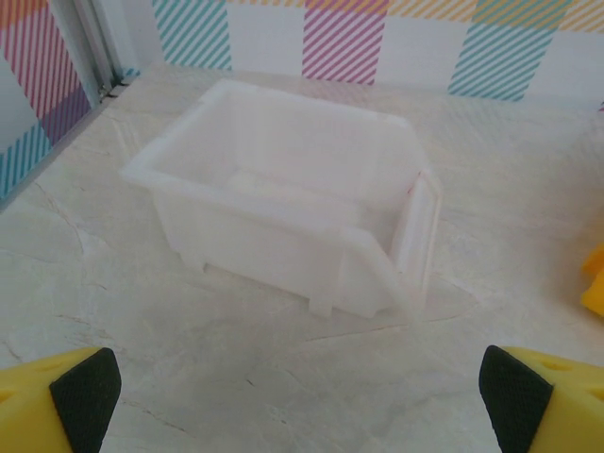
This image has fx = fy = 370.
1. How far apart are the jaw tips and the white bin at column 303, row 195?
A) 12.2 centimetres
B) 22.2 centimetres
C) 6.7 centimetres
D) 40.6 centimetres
B)
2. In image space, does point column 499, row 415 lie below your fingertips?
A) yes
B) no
A)
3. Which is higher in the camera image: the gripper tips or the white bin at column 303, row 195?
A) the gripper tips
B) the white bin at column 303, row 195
B)
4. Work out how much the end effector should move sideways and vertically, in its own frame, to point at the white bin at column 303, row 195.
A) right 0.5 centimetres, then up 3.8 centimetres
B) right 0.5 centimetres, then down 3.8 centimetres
B)
